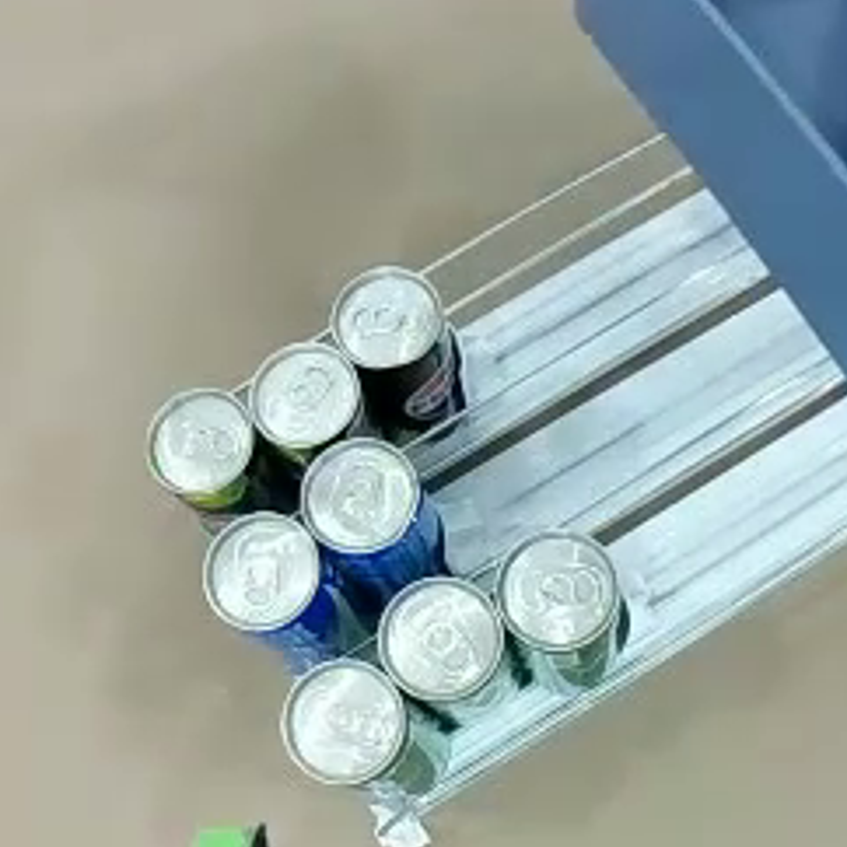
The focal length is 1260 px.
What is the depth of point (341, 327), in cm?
57.6
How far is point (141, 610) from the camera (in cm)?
66.9
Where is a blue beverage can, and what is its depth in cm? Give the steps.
Position in the image: (369, 509)
Edge pixels: (324, 548), (423, 489)
Size in pixels = √((423 − 324)² + (548 − 489)²) = 115 px
Actual size ≈ 4.9 cm
Depth = focal length × actual size / size in pixels = 1260 × 4.9 / 115 = 53.7 cm
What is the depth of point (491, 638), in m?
0.52
